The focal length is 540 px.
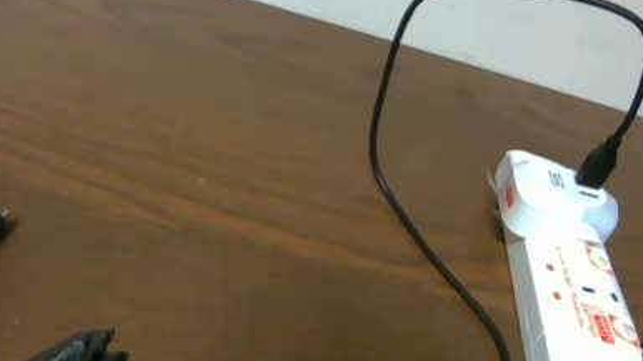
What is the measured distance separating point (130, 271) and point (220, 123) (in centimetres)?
14.6

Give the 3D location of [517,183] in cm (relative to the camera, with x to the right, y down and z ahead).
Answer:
(12.2, 0.2, 32.6)

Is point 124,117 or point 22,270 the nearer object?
point 22,270

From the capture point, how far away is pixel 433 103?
0.490 meters

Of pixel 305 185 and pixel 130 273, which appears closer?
pixel 130 273

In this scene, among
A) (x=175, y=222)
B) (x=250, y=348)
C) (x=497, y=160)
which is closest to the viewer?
(x=250, y=348)

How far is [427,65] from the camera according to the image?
55.5 centimetres

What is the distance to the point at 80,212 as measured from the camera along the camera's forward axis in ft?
0.994

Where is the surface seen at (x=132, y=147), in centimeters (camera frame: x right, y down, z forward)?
(-11.8, -2.1, 35.4)

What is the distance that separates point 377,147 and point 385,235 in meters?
0.096

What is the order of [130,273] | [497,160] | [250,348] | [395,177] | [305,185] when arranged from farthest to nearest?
[497,160] > [395,177] > [305,185] > [130,273] > [250,348]

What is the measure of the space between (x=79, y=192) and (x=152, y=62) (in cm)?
16.5

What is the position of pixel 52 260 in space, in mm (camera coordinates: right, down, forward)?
(-130, 39, 274)

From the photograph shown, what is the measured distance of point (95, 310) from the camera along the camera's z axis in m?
0.257

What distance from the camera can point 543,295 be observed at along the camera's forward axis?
0.288 meters

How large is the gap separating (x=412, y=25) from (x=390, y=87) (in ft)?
0.397

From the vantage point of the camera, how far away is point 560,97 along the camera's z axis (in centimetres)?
56.4

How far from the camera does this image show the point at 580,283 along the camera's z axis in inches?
11.61

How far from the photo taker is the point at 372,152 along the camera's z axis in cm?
40.3

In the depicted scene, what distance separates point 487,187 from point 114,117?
0.270 m

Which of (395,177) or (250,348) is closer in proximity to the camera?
(250,348)

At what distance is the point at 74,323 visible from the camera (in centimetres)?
24.9

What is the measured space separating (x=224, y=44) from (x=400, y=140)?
0.616ft
